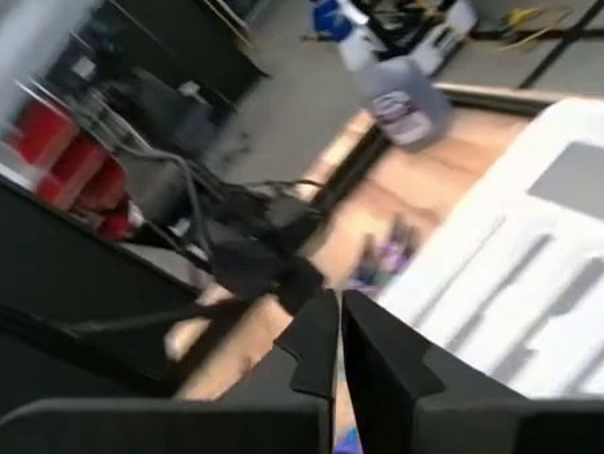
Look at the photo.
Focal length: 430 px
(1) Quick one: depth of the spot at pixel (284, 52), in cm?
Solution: Roughly 504.3 cm.
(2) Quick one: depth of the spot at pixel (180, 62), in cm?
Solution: Roughly 448.6 cm.
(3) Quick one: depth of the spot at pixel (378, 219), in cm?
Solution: Roughly 69.7 cm.
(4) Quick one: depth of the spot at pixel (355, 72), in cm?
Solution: Roughly 66.9 cm.
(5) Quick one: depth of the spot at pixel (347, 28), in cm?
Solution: Roughly 61.8 cm.
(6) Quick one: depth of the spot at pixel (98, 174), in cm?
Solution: Roughly 405.1 cm.
